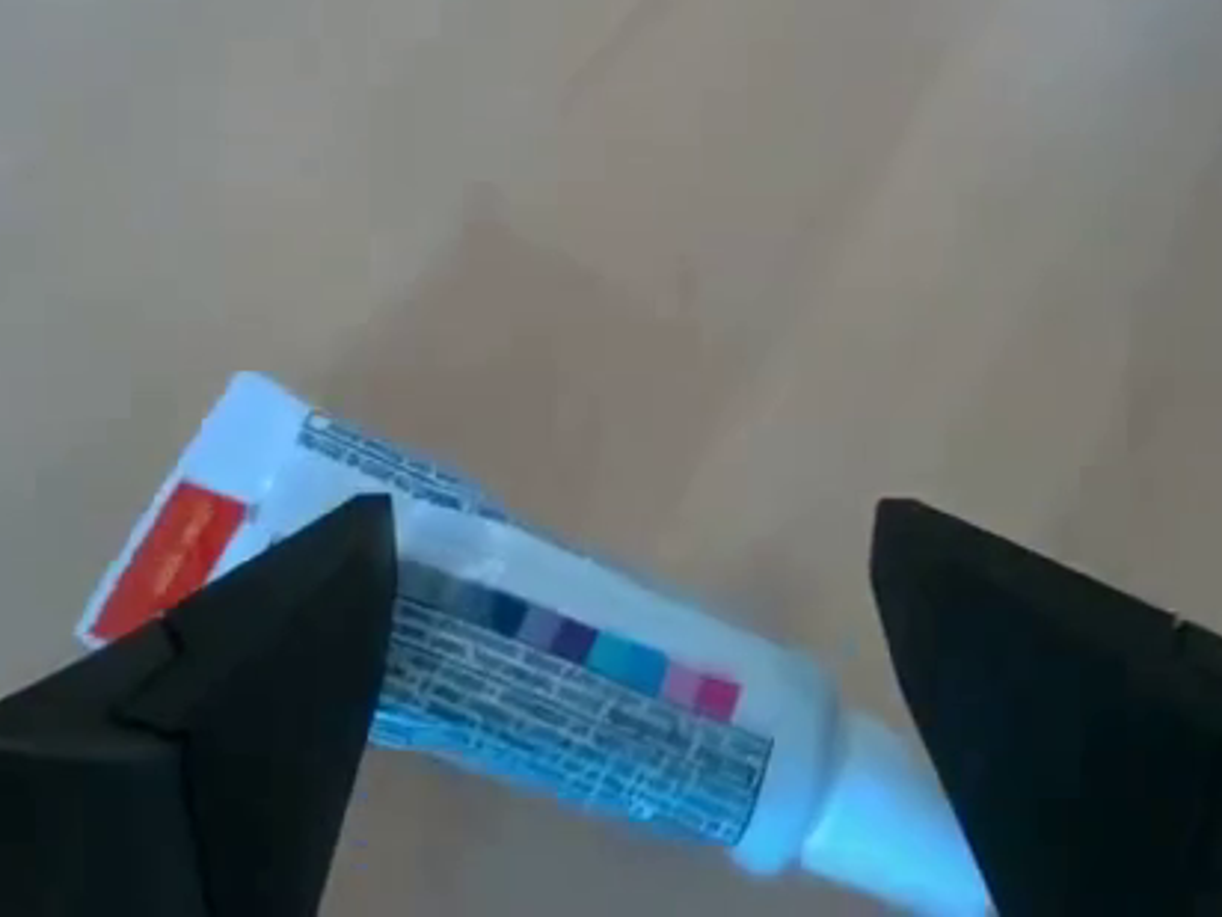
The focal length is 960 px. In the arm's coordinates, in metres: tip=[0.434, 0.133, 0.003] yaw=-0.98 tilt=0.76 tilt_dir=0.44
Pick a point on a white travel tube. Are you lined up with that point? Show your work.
White travel tube: at (559, 666)
Going straight down, the gripper lands at: (636, 553)
Error right in the picture ~ -0.010 m
Error up in the picture ~ -0.014 m
Picture right, in the arm's axes = (cos(yaw), sin(yaw)) = (cos(-0.98), sin(-0.98)) = (0.557, -0.830)
Picture up, in the arm's axes = (-sin(yaw), cos(yaw)) = (0.830, 0.557)
Move = error right * picture right + error up * picture up = -0.010 * (0.557, -0.830) + (-0.014) * (0.830, 0.557) = (-0.017, 0.001) m
Target = tip + move = (0.434, 0.133) + (-0.017, 0.001) = (0.417, 0.134) m
Distance to move = sqrt((-0.017)**2 + 0.001**2) = 0.017 m
Lined up (within 0.02 m)? 0.017 < 0.02, so yes
